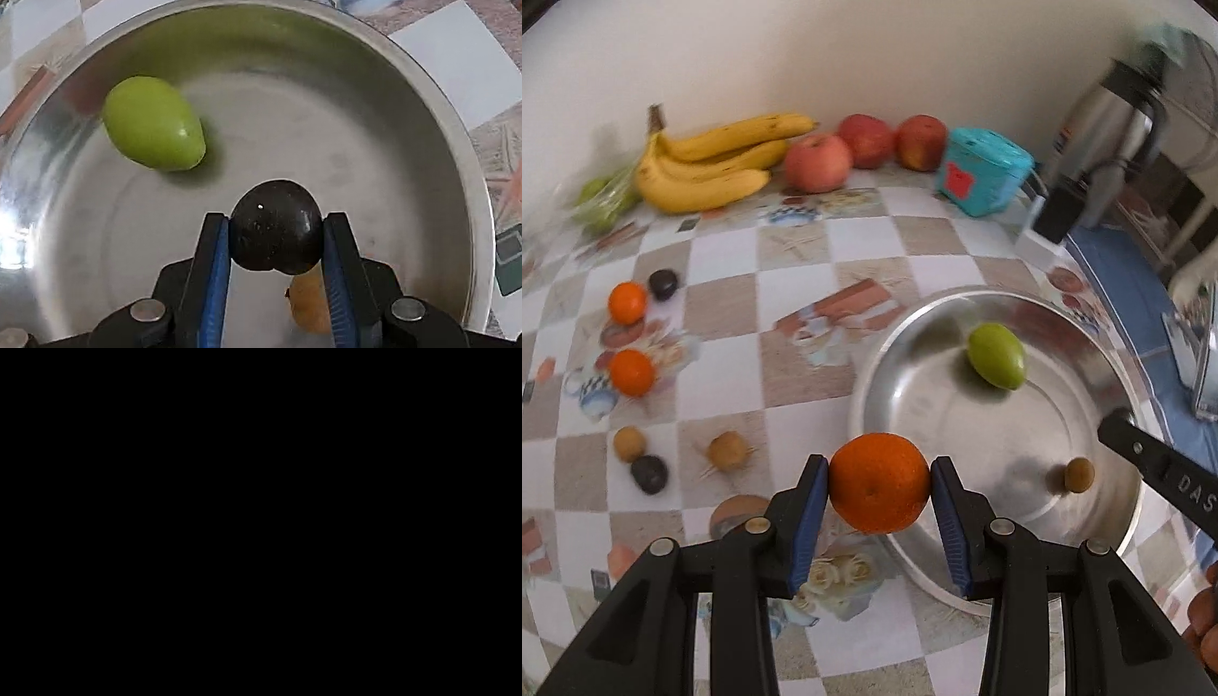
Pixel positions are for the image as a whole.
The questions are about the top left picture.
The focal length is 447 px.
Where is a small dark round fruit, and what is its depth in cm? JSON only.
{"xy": [277, 227], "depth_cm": 11.3}
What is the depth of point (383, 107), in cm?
18.1
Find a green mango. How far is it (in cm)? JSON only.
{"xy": [155, 135], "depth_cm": 19.1}
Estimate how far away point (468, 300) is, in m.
0.13
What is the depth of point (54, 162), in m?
0.22
